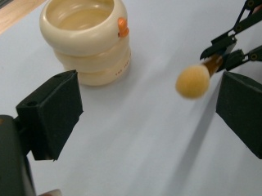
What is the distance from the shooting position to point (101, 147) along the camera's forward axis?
22.8cm

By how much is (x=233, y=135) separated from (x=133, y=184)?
5.54 inches

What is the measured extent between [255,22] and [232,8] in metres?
0.211

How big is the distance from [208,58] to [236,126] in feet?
0.426

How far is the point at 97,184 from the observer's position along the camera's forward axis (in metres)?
0.208

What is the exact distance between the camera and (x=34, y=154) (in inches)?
3.08

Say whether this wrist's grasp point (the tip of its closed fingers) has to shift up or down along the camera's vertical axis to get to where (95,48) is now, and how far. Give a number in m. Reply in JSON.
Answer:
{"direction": "up", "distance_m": 0.049}

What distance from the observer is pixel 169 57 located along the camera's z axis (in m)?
0.286

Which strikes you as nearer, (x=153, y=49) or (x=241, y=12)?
(x=241, y=12)

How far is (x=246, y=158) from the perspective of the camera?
0.208 metres

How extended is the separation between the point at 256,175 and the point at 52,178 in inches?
9.49

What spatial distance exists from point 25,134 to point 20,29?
1.149 ft

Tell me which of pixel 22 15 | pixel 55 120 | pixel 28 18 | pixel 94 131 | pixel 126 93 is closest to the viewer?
pixel 55 120

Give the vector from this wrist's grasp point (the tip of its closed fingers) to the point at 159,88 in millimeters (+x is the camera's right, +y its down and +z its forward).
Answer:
(32, -9, 154)

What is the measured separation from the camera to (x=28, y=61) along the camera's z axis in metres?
0.305

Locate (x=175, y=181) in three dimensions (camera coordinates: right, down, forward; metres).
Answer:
(0.052, 0.097, 0.202)

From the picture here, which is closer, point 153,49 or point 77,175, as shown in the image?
point 77,175

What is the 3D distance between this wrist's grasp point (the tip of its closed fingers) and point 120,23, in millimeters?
120

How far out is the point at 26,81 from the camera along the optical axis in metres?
0.285

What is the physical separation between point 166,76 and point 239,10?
0.211m

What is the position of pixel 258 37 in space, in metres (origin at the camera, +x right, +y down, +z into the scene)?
(0.220, -0.105, 0.294)

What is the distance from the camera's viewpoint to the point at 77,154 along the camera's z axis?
226 mm

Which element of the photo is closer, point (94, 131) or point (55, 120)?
point (55, 120)

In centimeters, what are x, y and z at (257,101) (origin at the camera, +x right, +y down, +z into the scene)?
(5.4, 0.2, 7.4)

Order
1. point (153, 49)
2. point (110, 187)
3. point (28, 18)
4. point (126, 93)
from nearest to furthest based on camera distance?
point (110, 187) → point (126, 93) → point (153, 49) → point (28, 18)

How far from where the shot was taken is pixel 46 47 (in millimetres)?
318

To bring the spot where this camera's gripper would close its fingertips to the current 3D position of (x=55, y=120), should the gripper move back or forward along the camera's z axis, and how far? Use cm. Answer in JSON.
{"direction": "back", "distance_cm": 2.8}
